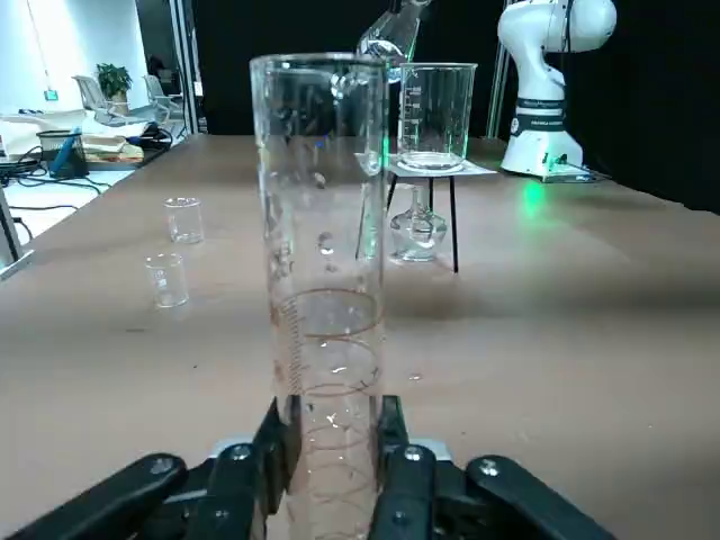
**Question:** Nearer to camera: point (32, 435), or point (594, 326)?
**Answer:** Going with point (32, 435).

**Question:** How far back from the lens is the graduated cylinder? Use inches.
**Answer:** Its depth is about 4.3 inches.

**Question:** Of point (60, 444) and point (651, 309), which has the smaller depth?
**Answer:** Point (60, 444) is in front.

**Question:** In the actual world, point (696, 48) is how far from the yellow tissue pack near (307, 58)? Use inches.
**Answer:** There isn't a yellow tissue pack in this view.

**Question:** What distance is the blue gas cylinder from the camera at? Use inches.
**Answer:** I don't see any blue gas cylinder in this image.

